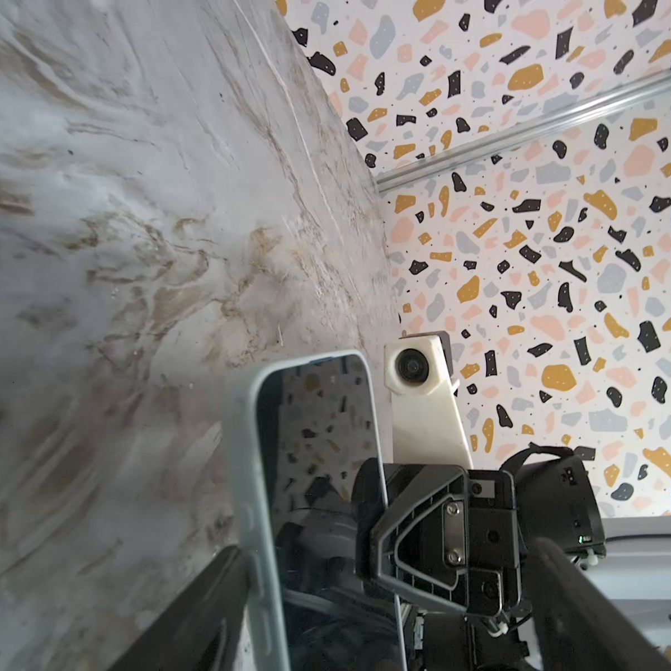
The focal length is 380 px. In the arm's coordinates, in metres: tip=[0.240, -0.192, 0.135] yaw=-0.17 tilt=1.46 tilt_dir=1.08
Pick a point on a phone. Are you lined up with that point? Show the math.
Phone: pixel (301, 431)
Where the gripper would land if lowered straight down: (293, 573)
Offset right in the image ≈ -0.016 m, after correcting for the viewing angle (in raw pixels, the point is right of the landing spot)
Offset up in the image ≈ 0.030 m
Image right, in the arm's axes = (cos(yaw), sin(yaw)) = (cos(-0.17), sin(-0.17)) = (0.986, -0.169)
Image up, in the arm's axes = (-sin(yaw), cos(yaw)) = (0.169, 0.986)
Move = offset right × image right + offset up × image up = -0.016 × (0.986, -0.169) + 0.030 × (0.169, 0.986) = (-0.011, 0.032) m
New position = tip + move = (0.240, -0.192) + (-0.011, 0.032) = (0.229, -0.160) m
Distance to move = √((-0.011)² + 0.032²) = 0.034 m
Lined up (within 0.02 m)? 0.034 ≥ 0.02, so no
